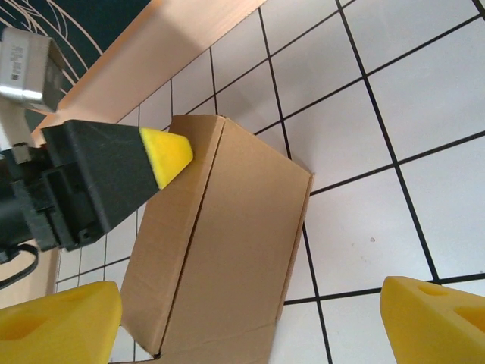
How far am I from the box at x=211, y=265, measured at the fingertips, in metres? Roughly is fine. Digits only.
0.11
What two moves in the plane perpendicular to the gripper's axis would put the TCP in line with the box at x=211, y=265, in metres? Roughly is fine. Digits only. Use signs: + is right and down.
[-0.02, 0.06]
